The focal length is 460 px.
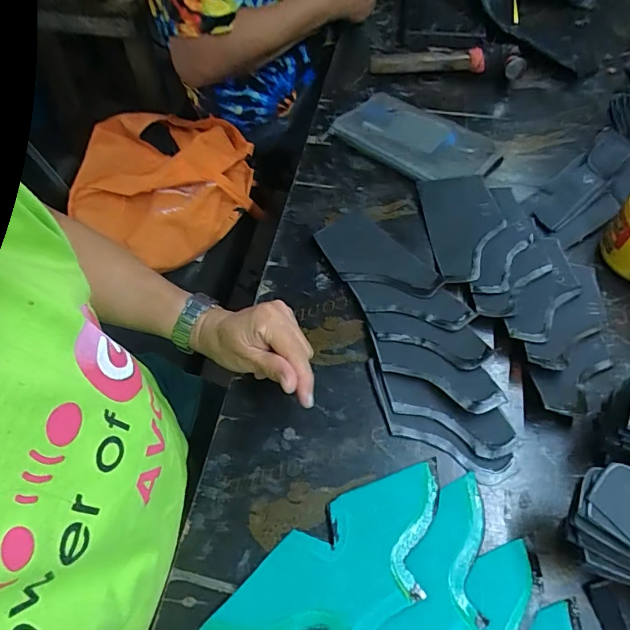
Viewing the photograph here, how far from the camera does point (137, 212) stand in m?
0.82

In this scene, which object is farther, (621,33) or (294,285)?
(621,33)

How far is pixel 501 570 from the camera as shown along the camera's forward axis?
342 mm

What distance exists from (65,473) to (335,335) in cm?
28.0

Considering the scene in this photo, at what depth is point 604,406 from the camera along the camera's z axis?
41.4 cm

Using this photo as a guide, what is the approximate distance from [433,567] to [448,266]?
29.3 centimetres

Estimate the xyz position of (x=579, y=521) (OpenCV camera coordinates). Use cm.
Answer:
(17.5, 13.6, 30.3)

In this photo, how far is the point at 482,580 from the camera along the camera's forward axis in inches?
13.22

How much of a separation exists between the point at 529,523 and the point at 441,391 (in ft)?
0.40

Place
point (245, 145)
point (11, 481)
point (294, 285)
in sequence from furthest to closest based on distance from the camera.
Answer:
point (245, 145) → point (294, 285) → point (11, 481)

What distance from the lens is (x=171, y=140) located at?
924 millimetres

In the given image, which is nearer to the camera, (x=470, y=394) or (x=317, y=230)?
(x=470, y=394)

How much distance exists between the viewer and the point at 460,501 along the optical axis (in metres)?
0.37

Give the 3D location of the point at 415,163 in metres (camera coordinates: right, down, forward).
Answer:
(0.130, -0.196, 0.590)

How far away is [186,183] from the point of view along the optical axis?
32.11 inches

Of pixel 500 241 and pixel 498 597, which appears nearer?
pixel 498 597

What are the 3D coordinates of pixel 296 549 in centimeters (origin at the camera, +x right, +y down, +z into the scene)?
(-1.4, 18.3, 35.7)

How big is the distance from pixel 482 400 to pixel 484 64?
55.4 centimetres

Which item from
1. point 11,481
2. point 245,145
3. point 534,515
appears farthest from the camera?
point 245,145

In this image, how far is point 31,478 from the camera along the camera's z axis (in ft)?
0.74

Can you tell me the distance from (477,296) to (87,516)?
38.9 centimetres

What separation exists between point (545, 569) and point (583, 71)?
69.8cm

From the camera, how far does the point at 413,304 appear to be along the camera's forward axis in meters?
0.47
